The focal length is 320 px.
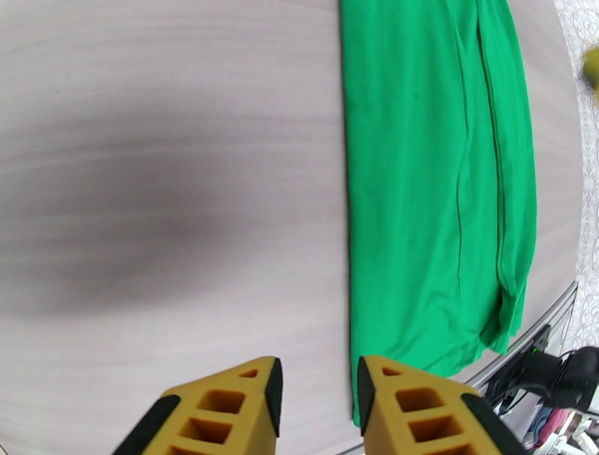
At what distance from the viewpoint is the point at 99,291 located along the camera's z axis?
4.46 inches

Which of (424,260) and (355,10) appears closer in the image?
(355,10)

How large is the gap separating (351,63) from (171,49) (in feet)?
0.319

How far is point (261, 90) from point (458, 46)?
0.176 m

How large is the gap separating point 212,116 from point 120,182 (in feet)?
0.165

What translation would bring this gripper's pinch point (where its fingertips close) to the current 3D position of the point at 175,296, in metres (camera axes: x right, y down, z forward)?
(-0.062, -0.015, 0.041)

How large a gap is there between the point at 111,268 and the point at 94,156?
49 mm

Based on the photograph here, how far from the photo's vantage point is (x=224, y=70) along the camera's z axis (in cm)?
12.9

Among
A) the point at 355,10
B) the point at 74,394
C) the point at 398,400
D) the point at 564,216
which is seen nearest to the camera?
the point at 398,400

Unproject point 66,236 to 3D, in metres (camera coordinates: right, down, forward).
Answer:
(-0.105, 0.006, 0.104)

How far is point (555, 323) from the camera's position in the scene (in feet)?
1.374

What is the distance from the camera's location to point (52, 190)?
0.099 metres

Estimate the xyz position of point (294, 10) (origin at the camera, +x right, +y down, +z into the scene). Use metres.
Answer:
(-0.007, -0.115, 0.140)

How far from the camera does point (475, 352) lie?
24.0cm

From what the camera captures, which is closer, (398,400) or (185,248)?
(398,400)

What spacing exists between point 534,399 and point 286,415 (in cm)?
69.7

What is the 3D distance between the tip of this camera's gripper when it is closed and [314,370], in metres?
0.089

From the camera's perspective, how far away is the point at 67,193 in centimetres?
10.3

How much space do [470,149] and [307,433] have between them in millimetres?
240

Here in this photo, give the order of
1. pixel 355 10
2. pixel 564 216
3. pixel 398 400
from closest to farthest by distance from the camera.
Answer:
pixel 398 400, pixel 355 10, pixel 564 216

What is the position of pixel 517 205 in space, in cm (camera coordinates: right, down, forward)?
(20.7, -1.8, 25.8)

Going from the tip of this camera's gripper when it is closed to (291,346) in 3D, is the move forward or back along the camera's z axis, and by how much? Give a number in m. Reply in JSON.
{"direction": "forward", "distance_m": 0.072}

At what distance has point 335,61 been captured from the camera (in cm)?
15.5

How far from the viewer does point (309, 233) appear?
16.0 cm

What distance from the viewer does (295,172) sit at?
0.153 m

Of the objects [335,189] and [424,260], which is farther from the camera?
[424,260]

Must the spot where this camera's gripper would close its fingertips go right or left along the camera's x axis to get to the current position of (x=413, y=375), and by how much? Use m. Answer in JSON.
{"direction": "right", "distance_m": 0.026}
